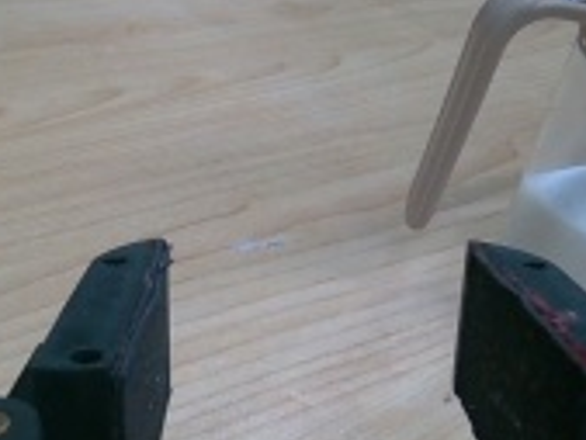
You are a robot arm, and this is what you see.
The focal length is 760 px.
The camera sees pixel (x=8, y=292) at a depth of 19.5 cm.
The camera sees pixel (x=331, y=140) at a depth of 29.9 cm.
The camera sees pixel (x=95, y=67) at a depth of 32.1 cm.
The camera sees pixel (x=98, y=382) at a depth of 7.0 cm.
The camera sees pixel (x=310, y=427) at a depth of 17.4 cm.
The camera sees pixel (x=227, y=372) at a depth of 18.5 cm.
